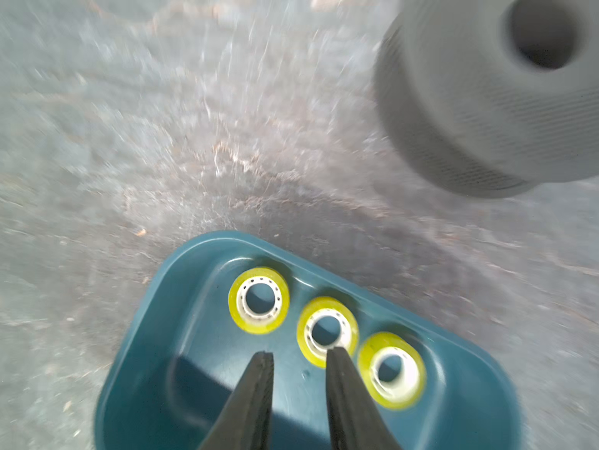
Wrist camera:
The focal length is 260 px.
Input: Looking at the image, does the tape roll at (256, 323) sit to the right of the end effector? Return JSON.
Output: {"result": false}
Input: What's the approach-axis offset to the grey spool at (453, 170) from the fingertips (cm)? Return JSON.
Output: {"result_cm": 17}
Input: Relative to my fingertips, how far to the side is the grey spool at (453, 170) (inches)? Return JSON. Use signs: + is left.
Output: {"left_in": -5}
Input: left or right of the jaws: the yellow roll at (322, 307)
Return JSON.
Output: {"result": "right"}
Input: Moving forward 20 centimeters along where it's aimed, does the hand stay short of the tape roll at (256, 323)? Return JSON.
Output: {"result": false}
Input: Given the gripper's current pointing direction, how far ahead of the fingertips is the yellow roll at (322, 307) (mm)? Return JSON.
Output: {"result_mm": 94}
